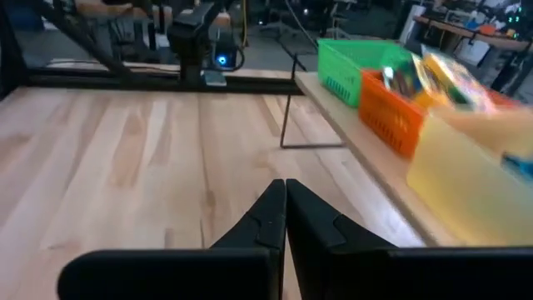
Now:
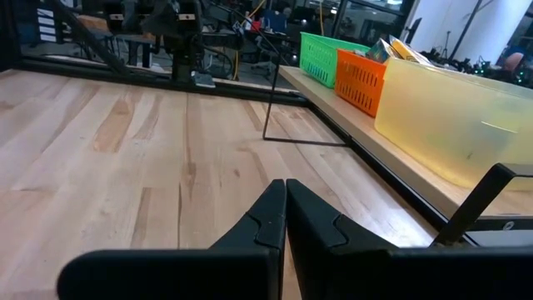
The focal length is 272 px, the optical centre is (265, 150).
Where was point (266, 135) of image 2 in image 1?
[284, 143]
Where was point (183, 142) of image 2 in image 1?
[199, 163]
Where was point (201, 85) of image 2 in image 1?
[211, 84]
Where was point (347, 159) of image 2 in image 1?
hidden
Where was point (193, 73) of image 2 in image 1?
[203, 72]
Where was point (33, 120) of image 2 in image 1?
[50, 154]
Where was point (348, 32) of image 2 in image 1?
out of view
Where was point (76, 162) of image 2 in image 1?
[96, 204]
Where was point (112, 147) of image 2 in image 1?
[129, 180]
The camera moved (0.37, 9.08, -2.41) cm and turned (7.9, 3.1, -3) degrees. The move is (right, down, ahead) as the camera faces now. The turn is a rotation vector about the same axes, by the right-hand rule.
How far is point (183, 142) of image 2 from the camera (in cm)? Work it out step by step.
Same point in image 1: (199, 163)
Lens distortion: small
Without the rotation = (199, 163) rotated by (-7.9, -3.1, 3) degrees = (180, 198)
Disparity in y = 198 − 142 = 56 px
Pixels from centre = 198 − 150 = 48 px
Depth = (focal length × move down − pixels from centre × move ahead) / disparity = (272 × 9.08 − 48 × (-2.41)) / 56 = (2469.76 − (-115.68)) / 56 = 2585.44 / 56 = 46.2 cm
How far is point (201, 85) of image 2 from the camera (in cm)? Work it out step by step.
Same point in image 1: (211, 84)
Lens distortion: small
Without the rotation = (211, 84) rotated by (-7.9, -3.1, 3) degrees = (200, 119)
Disparity in y = 119 − 85 = 34 px
Pixels from centre = 119 − 150 = -31 px
Depth = (focal length × move down − pixels from centre × move ahead) / disparity = (272 × 9.08 − (-31) × (-2.41)) / 34 = (2469.76 − 74.71) / 34 = 2395.05 / 34 = 70.4 cm
